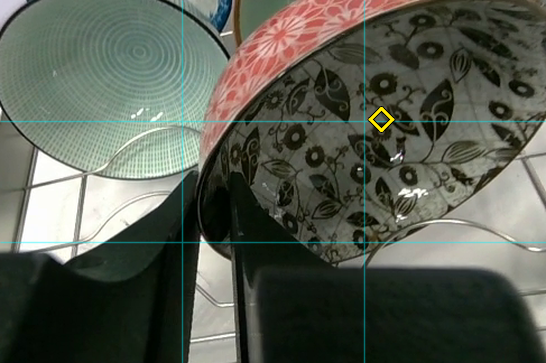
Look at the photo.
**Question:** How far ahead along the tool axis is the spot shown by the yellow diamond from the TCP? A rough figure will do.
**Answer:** 33 mm

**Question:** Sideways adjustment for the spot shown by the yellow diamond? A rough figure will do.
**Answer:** Right by 65 mm

